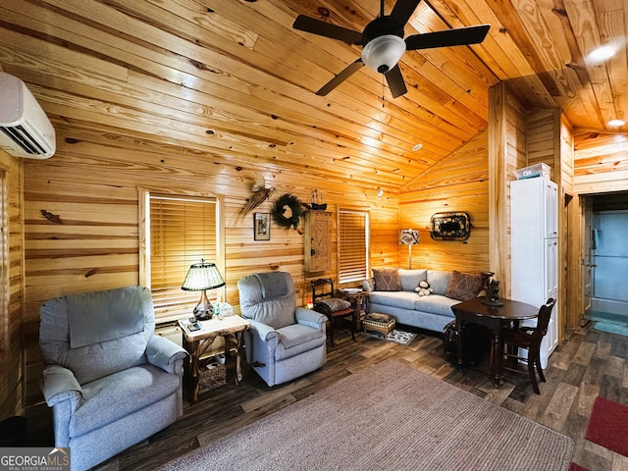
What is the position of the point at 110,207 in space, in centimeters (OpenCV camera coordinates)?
(-207, -28, 265)

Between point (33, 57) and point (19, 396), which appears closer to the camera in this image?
point (33, 57)

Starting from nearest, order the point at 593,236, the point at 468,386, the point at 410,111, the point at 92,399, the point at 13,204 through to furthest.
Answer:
the point at 92,399, the point at 13,204, the point at 468,386, the point at 410,111, the point at 593,236

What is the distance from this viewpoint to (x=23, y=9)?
5.13ft

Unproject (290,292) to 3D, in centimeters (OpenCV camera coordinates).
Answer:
(-31, 77, 348)

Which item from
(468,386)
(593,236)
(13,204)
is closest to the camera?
(13,204)

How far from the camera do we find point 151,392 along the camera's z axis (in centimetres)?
198

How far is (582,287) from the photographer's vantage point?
441cm

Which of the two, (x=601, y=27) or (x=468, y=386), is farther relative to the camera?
(x=468, y=386)

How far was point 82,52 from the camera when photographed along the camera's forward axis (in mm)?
1868

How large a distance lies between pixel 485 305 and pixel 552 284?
1.08m

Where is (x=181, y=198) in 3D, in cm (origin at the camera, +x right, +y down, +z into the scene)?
(-158, -44, 309)

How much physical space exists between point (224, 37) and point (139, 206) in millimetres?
1855

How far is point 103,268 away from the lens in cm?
263

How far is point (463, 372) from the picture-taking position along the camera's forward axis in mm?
2980

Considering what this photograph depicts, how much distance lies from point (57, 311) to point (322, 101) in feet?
10.2

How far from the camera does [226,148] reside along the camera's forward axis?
10.5 feet

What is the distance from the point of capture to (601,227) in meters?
5.13

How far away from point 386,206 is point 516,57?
10.4 ft

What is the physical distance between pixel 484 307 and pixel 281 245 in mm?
2736

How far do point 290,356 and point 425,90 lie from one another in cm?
343

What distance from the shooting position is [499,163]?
129 inches
